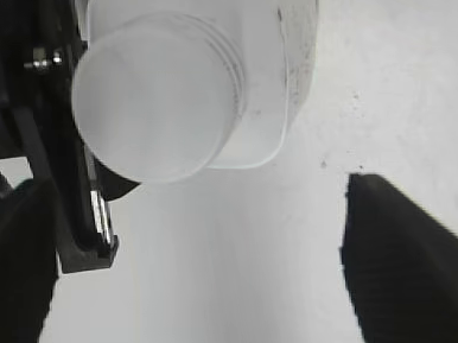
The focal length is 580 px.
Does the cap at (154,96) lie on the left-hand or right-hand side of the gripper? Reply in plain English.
For the cap at (154,96), it's left.
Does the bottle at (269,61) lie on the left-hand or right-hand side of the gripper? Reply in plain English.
For the bottle at (269,61), it's right.
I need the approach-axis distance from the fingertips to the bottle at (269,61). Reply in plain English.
It's 5.1 cm.
